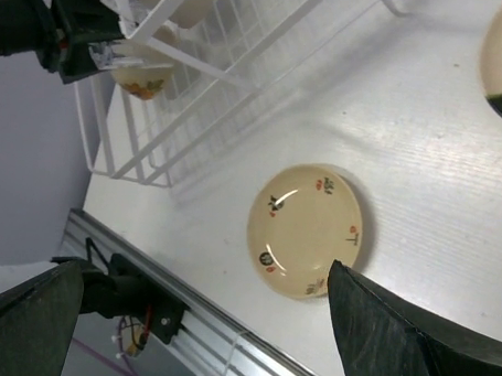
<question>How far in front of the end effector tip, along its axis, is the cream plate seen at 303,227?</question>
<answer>Along the tool axis, the cream plate seen at 303,227 sits beyond the tool tip by 23.3 cm.</answer>
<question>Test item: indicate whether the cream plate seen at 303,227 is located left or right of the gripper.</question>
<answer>Horizontally, the cream plate seen at 303,227 is offset from the gripper to the right.</answer>
